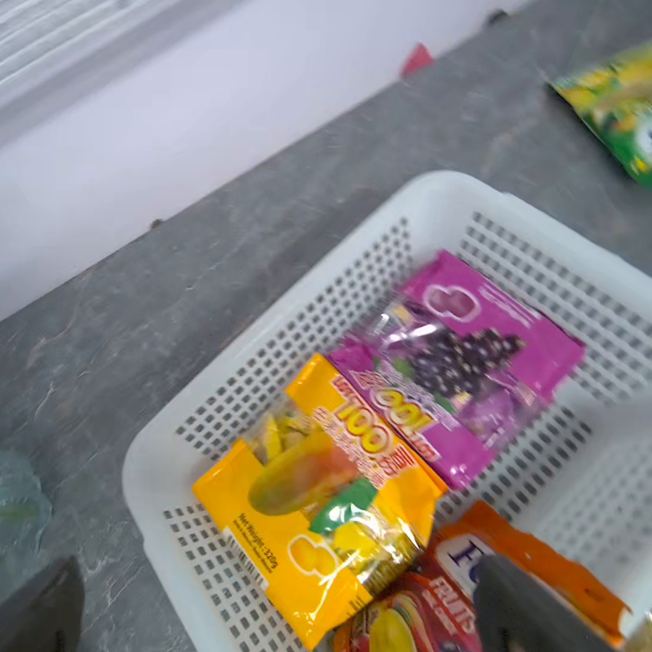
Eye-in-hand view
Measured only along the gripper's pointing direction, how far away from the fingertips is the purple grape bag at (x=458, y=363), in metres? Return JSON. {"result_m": 0.207}
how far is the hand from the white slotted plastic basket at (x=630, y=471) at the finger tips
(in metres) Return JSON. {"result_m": 0.302}
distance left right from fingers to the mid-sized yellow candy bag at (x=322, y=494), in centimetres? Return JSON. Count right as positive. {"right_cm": 3.6}
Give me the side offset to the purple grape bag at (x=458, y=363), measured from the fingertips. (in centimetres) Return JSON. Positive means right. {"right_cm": 14.1}
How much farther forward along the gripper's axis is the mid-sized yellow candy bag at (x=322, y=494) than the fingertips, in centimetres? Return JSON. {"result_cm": 15.2}
